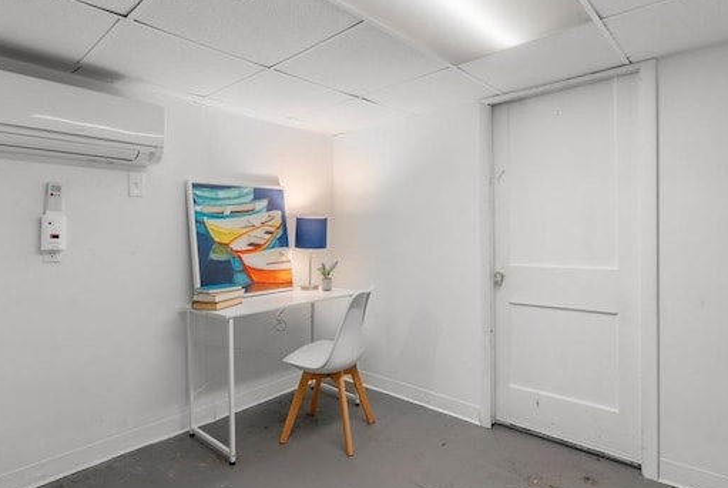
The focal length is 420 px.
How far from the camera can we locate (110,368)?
8.05 feet

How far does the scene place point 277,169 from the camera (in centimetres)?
333

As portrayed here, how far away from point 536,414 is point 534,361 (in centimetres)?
34

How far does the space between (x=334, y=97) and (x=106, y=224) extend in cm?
159

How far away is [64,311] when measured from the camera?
2266mm

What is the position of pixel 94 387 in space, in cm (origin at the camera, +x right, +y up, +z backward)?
(-154, -82, -239)

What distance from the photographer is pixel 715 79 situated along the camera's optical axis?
2053 millimetres

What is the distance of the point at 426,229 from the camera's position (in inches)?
125

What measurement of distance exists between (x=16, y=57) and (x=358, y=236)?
248 cm

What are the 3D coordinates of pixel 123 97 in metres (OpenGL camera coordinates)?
(-1.35, 0.82, -2.28)

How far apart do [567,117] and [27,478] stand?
11.9 ft

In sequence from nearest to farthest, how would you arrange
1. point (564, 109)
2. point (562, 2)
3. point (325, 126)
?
point (562, 2)
point (564, 109)
point (325, 126)

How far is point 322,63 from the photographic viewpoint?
7.08ft

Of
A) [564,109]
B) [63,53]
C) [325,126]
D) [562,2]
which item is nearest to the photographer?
[562,2]

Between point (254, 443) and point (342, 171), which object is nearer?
point (254, 443)

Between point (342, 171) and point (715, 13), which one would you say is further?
point (342, 171)

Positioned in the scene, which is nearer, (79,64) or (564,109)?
(79,64)

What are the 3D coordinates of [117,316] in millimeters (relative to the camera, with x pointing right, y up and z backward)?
(-1470, -426, -2478)

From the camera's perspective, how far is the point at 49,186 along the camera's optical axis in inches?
85.7

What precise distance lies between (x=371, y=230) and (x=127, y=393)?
2061mm

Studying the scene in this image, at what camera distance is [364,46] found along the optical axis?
1964mm

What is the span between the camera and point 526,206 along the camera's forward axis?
2.78 metres

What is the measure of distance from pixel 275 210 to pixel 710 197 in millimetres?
2677
